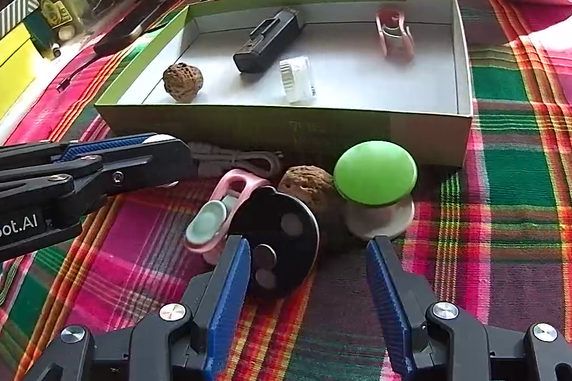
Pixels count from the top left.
Query: With the gripper camera fixed, should the pink clip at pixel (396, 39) be shifted right or left to centre it horizontally?
Result: left
Query: With the pink clip as the fixed target, is the green disc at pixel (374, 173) moved down or up in the image?
Result: up
Query: Would a finger opening of 0.07 m be wide enough for the green disc?
Result: Yep
Query: Depth from the camera, the green disc as reference: is the pink clip farther or closer?
Result: farther
Query: Holding the camera still, in which sideways direction must the green disc be moved to be centred in the image?
Result: left
